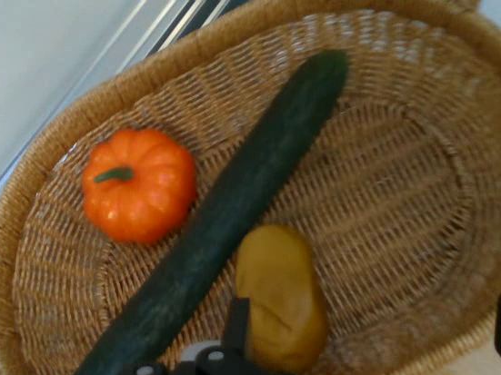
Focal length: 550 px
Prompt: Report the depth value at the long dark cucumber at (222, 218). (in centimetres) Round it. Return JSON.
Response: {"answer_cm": 35}

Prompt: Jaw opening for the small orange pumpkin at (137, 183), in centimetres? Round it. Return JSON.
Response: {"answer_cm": 8}

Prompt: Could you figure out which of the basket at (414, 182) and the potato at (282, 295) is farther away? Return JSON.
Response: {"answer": "basket"}

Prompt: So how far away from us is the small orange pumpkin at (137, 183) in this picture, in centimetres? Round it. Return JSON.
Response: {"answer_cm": 37}

